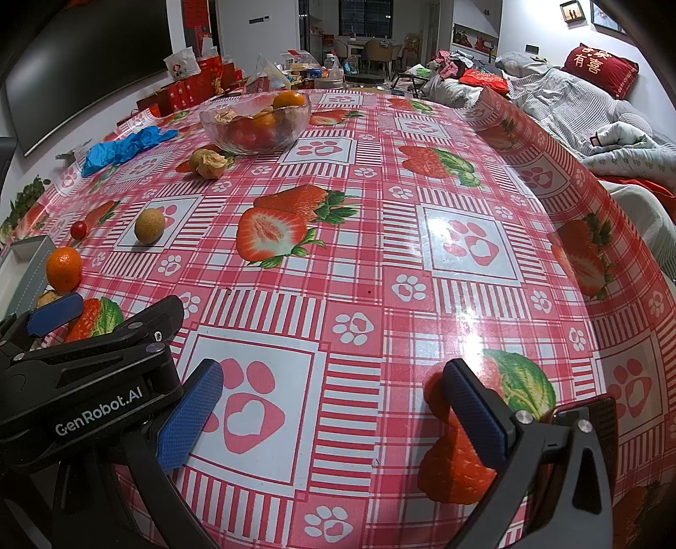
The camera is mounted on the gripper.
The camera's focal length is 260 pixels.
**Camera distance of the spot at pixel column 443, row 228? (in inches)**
It's roughly 6.7 in from the lens.

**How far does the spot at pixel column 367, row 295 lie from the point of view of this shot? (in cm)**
13.9 cm.

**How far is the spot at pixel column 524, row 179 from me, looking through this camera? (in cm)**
The spot at pixel column 524, row 179 sits about 21.9 cm away.

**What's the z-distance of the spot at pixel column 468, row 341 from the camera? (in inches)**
4.7 in, roughly.

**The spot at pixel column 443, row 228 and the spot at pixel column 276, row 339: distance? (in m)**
~0.135 m

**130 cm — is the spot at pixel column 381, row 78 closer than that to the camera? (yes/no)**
yes

